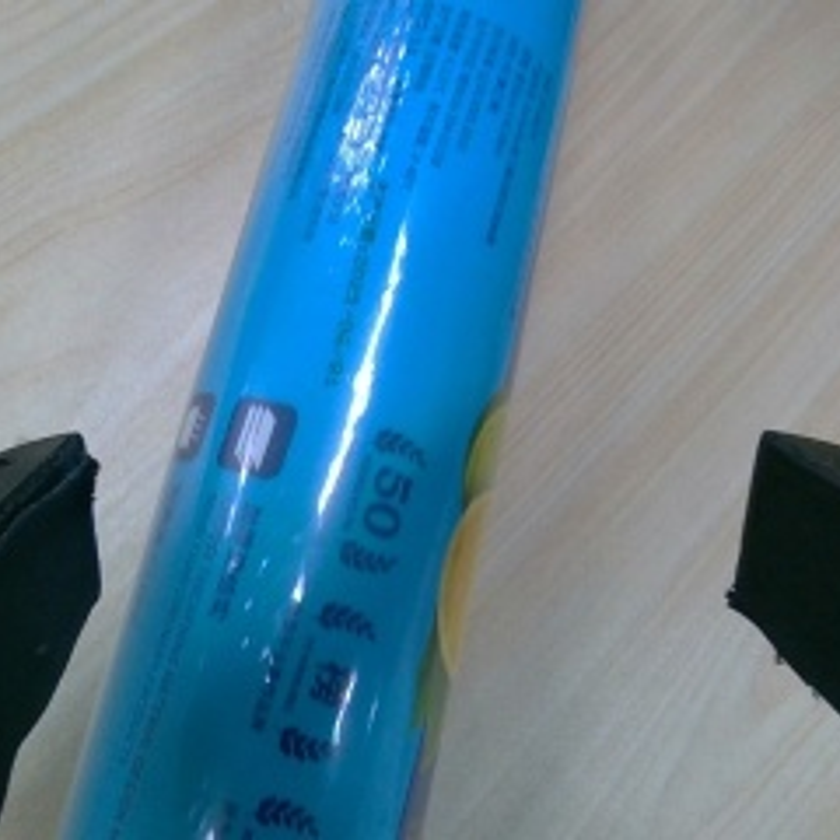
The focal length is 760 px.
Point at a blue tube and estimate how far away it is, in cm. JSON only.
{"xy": [267, 722], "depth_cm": 10.2}
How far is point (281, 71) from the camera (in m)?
0.19
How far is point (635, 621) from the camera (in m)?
0.18
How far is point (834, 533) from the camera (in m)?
0.08
